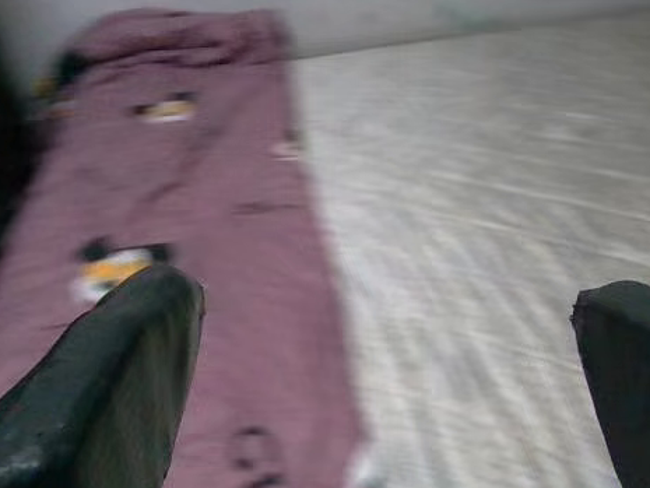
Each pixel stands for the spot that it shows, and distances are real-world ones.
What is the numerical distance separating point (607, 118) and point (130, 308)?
1029mm

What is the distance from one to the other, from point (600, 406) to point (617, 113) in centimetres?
101.0

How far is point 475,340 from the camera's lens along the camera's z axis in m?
0.583

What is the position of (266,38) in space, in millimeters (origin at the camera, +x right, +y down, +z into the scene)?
(-120, -421, 1198)

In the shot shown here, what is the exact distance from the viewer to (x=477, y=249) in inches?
27.66

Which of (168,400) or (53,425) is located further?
(168,400)

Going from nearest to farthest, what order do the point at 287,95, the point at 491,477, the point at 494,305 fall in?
the point at 491,477 < the point at 494,305 < the point at 287,95

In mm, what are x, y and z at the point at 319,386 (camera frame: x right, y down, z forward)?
(-5, 133, 526)

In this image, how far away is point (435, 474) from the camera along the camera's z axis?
46.7 centimetres

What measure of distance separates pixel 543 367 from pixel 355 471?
220mm

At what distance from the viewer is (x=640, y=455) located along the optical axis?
0.080m

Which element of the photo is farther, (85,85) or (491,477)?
(85,85)

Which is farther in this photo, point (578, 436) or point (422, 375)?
point (422, 375)

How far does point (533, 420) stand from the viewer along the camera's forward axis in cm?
49.9

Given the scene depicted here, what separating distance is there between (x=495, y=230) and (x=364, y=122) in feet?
1.261

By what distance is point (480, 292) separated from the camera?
0.641 m

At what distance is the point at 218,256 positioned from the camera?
0.719 meters

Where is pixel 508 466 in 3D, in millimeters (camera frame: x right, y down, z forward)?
(154, 187, 466)

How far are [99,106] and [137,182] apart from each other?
32.5 cm

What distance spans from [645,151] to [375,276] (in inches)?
19.24

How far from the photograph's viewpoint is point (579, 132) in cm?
92.4

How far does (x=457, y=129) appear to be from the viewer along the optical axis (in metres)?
0.970

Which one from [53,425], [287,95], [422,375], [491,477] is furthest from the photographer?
[287,95]
